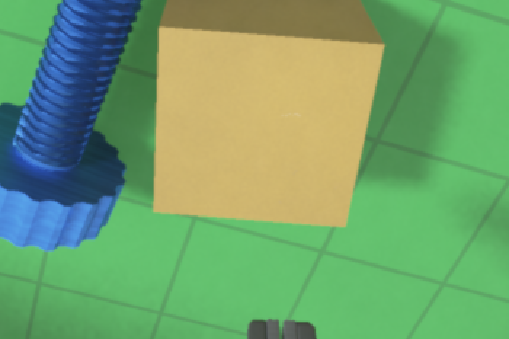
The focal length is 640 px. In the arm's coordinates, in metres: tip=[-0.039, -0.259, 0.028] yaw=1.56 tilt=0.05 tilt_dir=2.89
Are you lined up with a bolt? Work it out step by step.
Bolt: at (67, 92)
Where the gripper would land: (268, 184)
Offset right in the image ≈ -0.052 m
Offset up in the image ≈ 0.015 m
Image right, in the arm's axes = (cos(yaw), sin(yaw)) = (cos(1.56), sin(1.56)) = (0.011, 1.000)
Image up, in the arm's axes = (-sin(yaw), cos(yaw)) = (-1.000, 0.011)
Move = offset right × image right + offset up × image up = -0.052 × (0.011, 1.000) + 0.015 × (-1.000, 0.011) = (-0.016, -0.052) m
Goal = tip + move = (-0.039, -0.259) + (-0.016, -0.052) = (-0.055, -0.311) m
Length of the move = √((-0.016)² + (-0.052)²) = 0.054 m
Lined up (within 0.02 m)? 0.054 ≥ 0.02, so no
